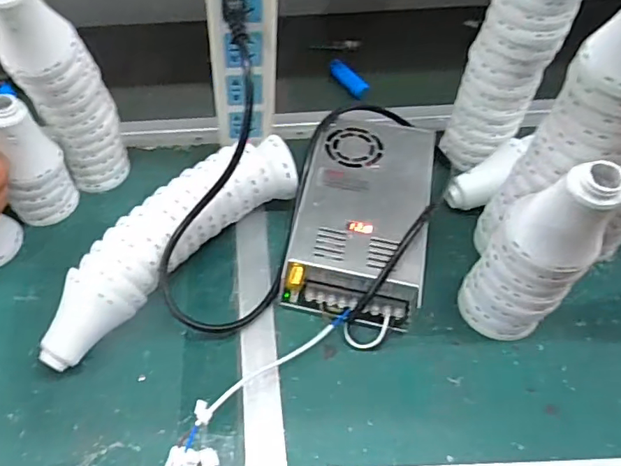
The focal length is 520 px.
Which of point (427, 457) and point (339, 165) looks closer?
point (427, 457)

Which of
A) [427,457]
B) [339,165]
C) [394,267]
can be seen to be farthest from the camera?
[339,165]

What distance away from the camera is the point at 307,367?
0.435 meters

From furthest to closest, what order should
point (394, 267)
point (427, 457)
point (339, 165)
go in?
point (339, 165) > point (394, 267) > point (427, 457)

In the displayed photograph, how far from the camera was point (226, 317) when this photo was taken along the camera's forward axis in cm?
45.3

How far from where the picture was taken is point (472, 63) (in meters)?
0.512

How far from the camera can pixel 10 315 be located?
0.440 metres

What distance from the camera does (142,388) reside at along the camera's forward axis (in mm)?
411

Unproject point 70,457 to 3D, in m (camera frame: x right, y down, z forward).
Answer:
(-0.186, 0.175, 0.372)

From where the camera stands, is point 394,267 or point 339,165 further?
point 339,165

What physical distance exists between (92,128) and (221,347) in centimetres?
24.2

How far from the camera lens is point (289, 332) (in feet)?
1.483

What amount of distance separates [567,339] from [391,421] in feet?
0.560

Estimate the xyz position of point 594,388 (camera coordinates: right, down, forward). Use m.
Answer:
(0.224, 0.125, 0.446)

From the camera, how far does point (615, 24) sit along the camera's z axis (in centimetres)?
35.6

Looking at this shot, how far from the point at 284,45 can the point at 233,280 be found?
40.9 cm

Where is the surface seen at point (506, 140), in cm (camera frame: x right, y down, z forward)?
(19.0, -9.1, 54.8)

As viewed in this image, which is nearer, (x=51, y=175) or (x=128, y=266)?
(x=128, y=266)

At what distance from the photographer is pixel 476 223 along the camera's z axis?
0.527 m

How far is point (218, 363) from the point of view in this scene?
0.430 meters

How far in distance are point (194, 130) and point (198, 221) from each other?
0.562 ft

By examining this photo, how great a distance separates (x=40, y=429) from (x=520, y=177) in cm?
43.9

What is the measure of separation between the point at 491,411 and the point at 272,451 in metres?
0.177
